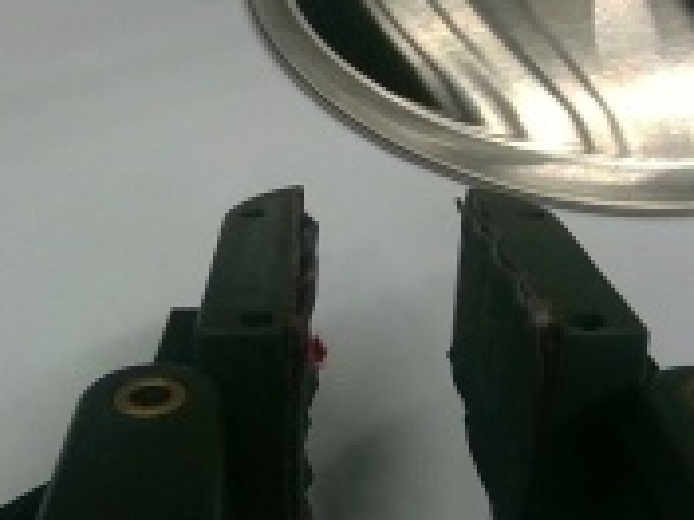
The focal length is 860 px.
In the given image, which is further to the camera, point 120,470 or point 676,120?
point 676,120

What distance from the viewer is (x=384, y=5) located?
0.173 metres

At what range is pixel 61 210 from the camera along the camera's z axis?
5.71 inches

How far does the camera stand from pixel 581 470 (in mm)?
77

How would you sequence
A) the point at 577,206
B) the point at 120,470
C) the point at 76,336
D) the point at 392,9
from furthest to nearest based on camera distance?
the point at 392,9, the point at 577,206, the point at 76,336, the point at 120,470

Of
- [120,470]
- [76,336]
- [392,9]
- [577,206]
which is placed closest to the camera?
[120,470]

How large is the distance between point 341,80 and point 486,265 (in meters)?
0.083

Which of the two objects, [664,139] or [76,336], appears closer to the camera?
[76,336]

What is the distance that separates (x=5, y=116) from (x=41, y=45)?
21 mm

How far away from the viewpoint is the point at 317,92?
0.162 metres

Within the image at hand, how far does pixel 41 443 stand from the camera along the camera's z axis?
120 mm

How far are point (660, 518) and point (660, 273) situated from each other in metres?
0.084

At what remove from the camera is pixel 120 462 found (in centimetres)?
6.1

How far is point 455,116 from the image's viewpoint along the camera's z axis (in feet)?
0.517

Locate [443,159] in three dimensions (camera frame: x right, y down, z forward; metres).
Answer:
(0.017, -0.018, 0.153)

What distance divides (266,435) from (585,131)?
0.105 meters

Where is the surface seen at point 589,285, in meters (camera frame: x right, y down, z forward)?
(0.022, 0.002, 0.080)

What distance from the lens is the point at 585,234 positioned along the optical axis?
5.82 inches

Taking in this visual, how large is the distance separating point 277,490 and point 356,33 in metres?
0.115

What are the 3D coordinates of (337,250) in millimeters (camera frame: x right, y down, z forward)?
(-2, -2, 143)

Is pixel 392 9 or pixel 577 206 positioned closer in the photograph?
pixel 577 206

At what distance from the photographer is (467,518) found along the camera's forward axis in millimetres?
117

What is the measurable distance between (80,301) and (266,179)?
1.54 inches
